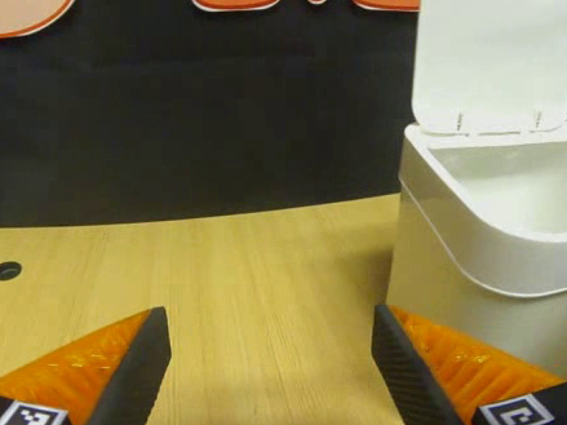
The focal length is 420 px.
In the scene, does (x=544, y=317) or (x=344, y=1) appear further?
(x=344, y=1)

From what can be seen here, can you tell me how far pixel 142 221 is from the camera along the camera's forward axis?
0.694 metres

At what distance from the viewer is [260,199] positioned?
2.353 feet

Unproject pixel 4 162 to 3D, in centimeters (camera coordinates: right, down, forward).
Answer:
(-44.7, -7.0, 54.5)

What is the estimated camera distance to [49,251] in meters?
0.611

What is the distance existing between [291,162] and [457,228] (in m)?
0.455

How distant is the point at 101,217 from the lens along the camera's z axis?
0.669m

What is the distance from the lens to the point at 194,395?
420mm

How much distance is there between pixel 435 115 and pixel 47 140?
0.537 metres

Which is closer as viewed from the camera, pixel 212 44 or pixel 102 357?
pixel 102 357

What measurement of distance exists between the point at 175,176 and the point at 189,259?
153 millimetres

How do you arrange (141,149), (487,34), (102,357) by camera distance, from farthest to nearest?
(141,149), (487,34), (102,357)

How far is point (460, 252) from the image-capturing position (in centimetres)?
24.2

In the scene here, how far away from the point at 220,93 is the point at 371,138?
274 mm

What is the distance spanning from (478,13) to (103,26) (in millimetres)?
446

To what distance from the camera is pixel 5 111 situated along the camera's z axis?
48.8cm

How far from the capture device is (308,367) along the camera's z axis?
0.460 meters

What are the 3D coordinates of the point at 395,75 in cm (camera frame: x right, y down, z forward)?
(18.1, -23.8, 59.3)

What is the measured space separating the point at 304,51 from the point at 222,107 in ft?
0.497

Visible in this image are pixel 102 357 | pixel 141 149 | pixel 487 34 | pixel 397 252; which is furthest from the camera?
pixel 141 149

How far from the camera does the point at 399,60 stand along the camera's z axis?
0.574 m

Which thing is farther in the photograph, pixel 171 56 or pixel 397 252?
pixel 171 56

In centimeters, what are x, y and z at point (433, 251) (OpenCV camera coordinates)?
(11.1, 3.6, 29.2)
